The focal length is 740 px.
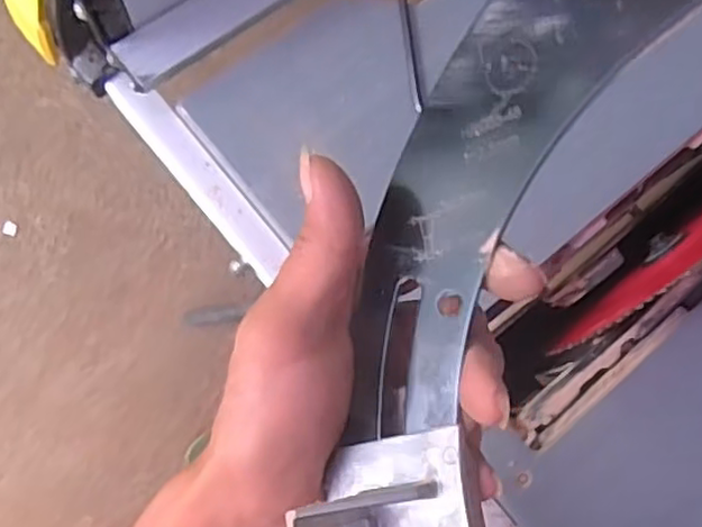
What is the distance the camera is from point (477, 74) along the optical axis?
0.248m

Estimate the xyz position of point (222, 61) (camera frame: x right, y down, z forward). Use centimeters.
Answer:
(-7.8, -12.7, 50.4)

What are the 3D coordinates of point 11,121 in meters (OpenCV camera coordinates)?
(-0.573, -0.236, 1.396)

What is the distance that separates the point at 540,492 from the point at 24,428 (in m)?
1.098

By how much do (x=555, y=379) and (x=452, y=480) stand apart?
0.275 meters

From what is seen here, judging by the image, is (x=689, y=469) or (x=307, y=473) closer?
(x=307, y=473)

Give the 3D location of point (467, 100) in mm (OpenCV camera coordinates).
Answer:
(40, -54, 249)

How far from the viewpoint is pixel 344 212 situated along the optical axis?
25.1 centimetres

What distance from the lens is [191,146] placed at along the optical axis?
0.496m

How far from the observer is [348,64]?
50.0cm

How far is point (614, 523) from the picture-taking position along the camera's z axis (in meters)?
0.462

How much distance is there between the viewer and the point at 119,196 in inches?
54.99

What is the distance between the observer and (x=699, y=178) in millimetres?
619

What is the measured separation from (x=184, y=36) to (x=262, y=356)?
1.036 feet

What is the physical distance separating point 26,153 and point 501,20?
1295 millimetres

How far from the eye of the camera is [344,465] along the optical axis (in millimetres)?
261

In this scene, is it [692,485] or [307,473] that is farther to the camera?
[692,485]

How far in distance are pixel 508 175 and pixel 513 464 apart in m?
0.276

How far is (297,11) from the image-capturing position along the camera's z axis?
0.518 meters

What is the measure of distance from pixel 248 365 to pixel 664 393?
35.5 cm
